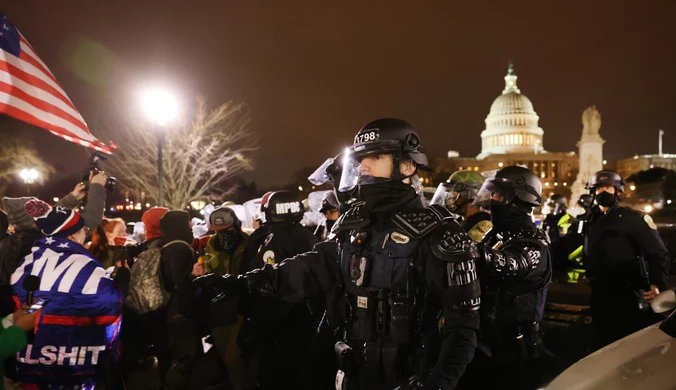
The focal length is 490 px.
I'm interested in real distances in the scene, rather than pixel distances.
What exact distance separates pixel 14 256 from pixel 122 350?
1402 millimetres

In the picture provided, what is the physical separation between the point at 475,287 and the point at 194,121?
2130 centimetres

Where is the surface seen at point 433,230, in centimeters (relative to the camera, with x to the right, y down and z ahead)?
(48, 18, 245)

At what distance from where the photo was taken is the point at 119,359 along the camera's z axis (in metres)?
4.73

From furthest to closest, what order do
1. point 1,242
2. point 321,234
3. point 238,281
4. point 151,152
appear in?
1. point 151,152
2. point 321,234
3. point 1,242
4. point 238,281

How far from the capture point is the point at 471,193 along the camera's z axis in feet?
18.6

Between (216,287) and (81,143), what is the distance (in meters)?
2.83

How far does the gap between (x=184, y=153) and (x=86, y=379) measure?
20.2 meters

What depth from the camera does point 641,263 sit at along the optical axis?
4.70 metres

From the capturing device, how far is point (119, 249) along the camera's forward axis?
5289 mm

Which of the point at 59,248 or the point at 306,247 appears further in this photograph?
the point at 306,247

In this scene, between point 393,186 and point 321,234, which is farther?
point 321,234

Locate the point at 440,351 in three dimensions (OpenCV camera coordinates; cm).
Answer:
(49, 75, 234)

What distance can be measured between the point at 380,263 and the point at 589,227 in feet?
12.3

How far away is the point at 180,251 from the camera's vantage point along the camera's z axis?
14.6 feet

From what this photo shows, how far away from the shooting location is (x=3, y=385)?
8.40ft

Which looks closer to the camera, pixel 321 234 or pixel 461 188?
pixel 461 188

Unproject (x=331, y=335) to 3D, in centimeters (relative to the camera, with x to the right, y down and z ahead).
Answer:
(-5, 106, 369)

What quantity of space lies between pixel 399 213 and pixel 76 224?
2142 mm

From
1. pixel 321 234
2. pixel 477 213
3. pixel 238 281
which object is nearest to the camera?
pixel 238 281

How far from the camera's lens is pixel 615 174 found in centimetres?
528

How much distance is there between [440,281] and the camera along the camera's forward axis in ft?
7.86

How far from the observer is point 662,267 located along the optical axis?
460cm
